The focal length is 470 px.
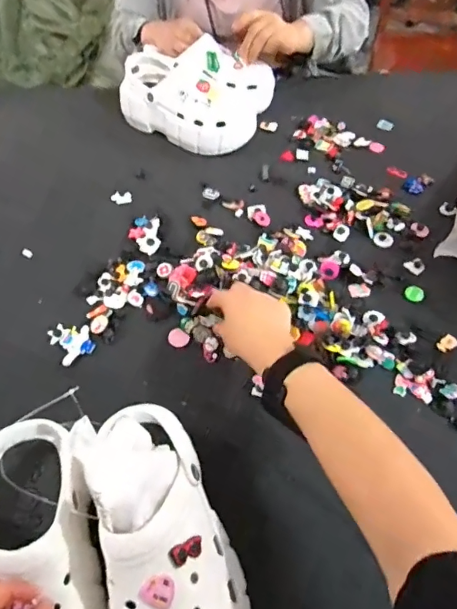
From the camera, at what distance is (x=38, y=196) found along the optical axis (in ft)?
2.436

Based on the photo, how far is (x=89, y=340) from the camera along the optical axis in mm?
580

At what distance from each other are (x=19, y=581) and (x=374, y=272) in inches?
21.21

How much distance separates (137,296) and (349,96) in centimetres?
61.2

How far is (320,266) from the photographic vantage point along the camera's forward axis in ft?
2.155

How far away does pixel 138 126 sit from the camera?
860 mm

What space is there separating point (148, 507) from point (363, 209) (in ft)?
1.794

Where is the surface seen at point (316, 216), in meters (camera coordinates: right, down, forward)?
(0.137, -0.138, 0.730)

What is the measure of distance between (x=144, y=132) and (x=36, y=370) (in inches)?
20.00

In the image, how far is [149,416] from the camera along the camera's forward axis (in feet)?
1.451

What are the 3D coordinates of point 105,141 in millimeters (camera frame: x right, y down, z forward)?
(-221, -293, 838)

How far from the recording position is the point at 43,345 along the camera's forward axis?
0.580m

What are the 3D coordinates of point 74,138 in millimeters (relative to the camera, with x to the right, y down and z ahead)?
(-275, -296, 830)

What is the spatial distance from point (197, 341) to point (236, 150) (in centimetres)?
39.4

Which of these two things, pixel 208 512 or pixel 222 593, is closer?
pixel 222 593

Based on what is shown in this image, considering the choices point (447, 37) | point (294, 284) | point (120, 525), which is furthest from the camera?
point (447, 37)

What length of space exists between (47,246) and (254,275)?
313 mm

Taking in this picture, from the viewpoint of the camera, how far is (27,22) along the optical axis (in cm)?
179.7

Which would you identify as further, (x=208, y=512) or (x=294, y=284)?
(x=294, y=284)

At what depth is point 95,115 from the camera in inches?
34.47

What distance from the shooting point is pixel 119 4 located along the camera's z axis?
3.408ft

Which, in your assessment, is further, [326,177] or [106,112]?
[106,112]

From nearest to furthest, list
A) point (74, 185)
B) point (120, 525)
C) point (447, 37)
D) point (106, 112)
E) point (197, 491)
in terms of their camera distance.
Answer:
point (120, 525), point (197, 491), point (74, 185), point (106, 112), point (447, 37)
